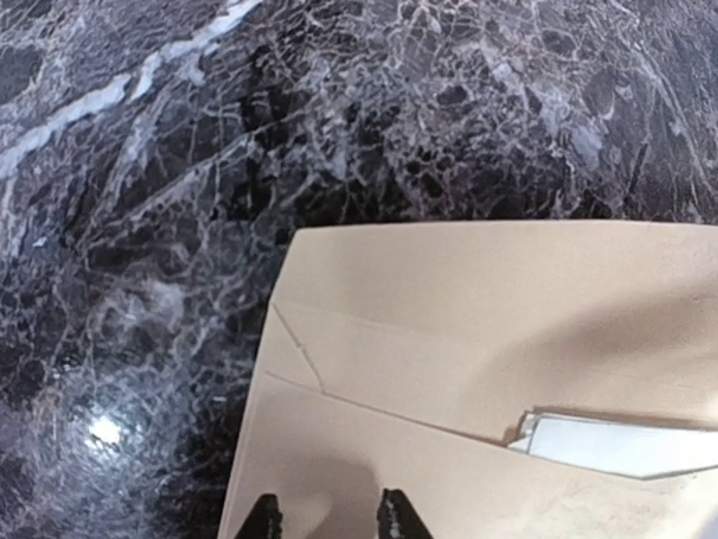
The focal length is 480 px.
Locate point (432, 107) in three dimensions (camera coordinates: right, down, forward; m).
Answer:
(0.017, -0.037, 0.105)

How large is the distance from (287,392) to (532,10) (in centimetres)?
11.5

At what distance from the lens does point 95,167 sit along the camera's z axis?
3.54 inches

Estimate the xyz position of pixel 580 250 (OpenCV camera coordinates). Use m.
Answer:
(0.053, -0.004, 0.107)

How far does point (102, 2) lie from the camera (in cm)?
9.0

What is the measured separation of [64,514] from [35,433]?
0.068 feet

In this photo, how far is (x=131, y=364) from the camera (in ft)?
0.299

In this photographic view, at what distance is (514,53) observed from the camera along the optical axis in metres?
0.109

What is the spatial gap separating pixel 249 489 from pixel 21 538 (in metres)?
0.062

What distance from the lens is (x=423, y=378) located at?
0.100 meters

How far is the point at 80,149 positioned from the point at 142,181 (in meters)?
0.017

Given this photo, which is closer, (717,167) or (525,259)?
(525,259)

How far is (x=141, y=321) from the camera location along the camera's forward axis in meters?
0.092

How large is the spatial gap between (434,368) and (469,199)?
0.038 metres

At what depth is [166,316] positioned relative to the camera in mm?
93

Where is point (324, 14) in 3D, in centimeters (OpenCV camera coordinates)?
(-0.7, -5.9, 10.0)

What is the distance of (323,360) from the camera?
3.86 inches

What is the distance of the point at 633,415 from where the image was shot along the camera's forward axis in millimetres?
108

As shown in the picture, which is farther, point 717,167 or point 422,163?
point 717,167

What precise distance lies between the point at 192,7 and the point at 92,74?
0.028 metres

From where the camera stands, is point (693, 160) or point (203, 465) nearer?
point (203, 465)
